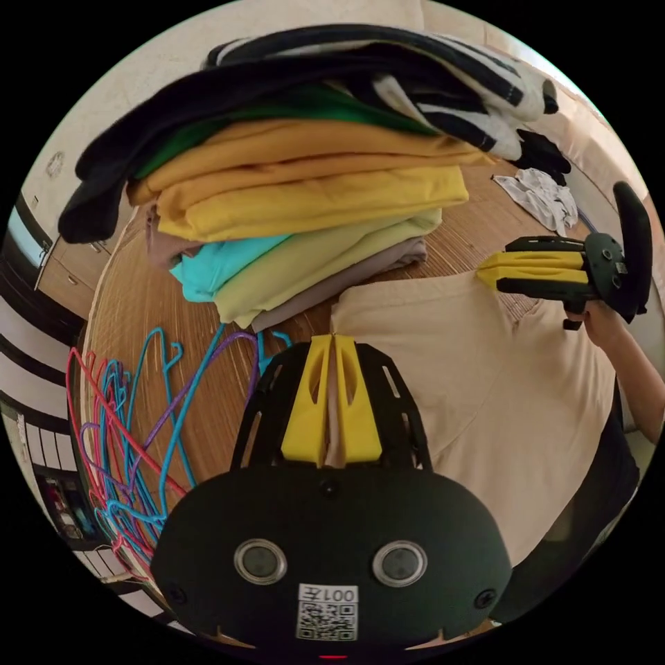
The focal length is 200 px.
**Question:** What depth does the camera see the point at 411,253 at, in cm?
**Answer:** 20.4 centimetres

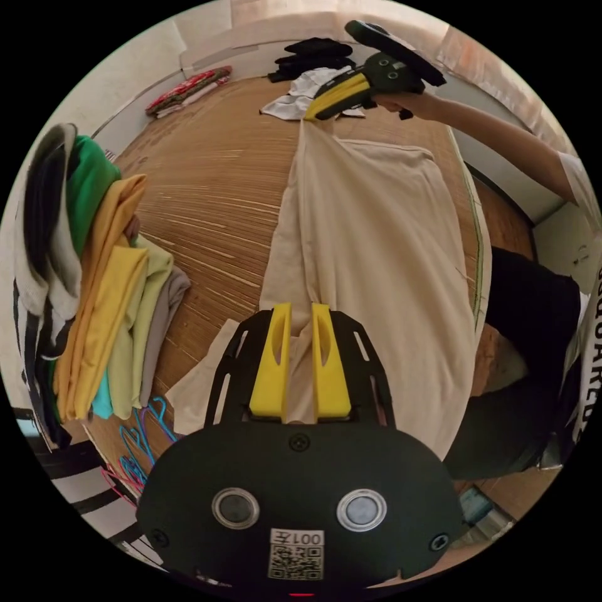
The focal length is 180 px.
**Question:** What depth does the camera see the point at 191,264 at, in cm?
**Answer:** 23.3 centimetres

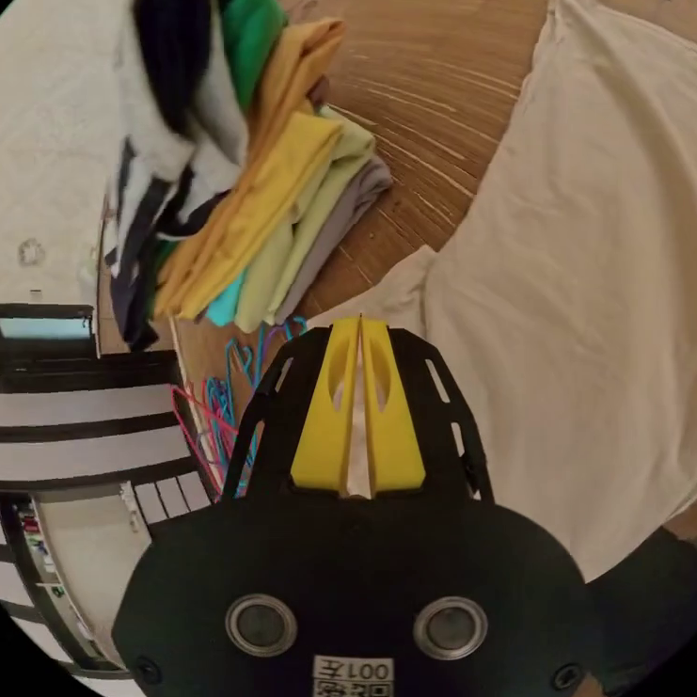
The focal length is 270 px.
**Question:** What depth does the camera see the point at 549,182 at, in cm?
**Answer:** 13.6 centimetres

